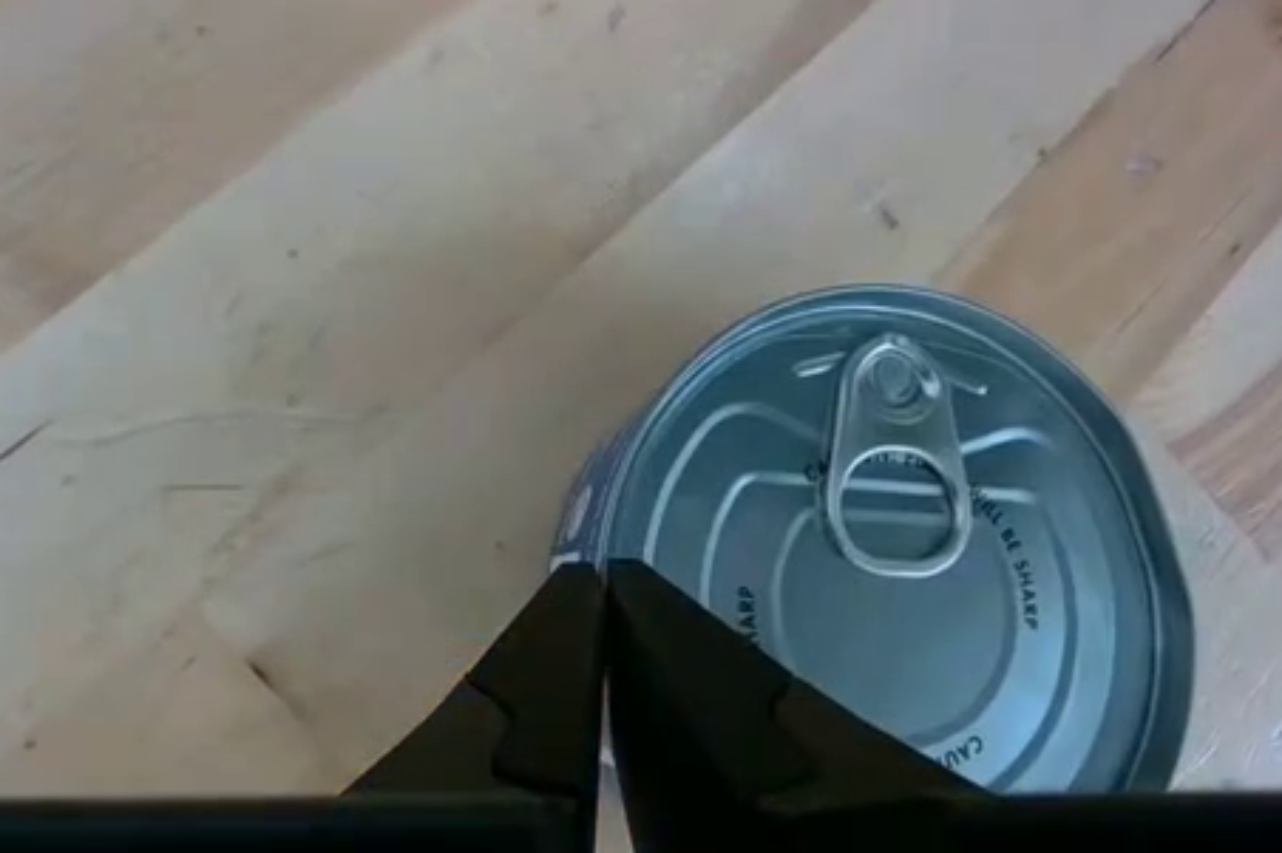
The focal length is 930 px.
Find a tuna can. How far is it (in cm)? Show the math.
Pixel: (872, 477)
Edge pixels: (672, 383), (1192, 656)
Apparent size = √((1192 - 672)² + (656 - 383)²) = 587 px
Physical size ≈ 8.1 cm
Distance from the camera = focal length × physical size / apparent size = 930 × 8.1 / 587 = 12.8 cm
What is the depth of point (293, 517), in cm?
13.5
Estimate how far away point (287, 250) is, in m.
0.14
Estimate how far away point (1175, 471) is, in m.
0.17
